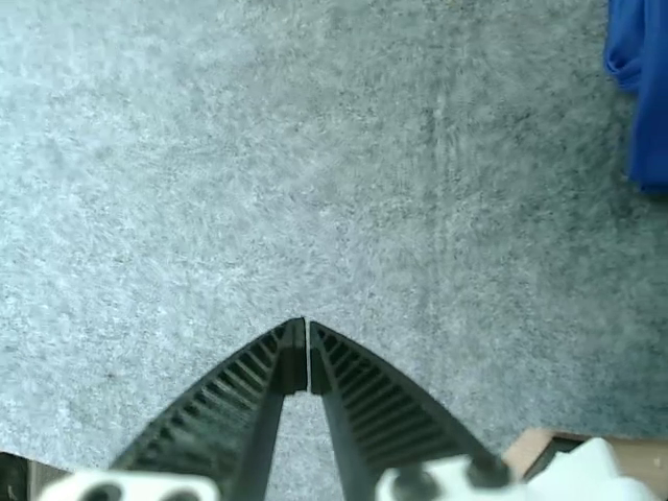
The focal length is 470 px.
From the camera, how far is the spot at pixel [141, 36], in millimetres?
322 millimetres.
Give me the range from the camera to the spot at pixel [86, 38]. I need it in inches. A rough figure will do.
13 inches.
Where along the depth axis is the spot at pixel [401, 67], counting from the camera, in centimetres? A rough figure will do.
25 centimetres.
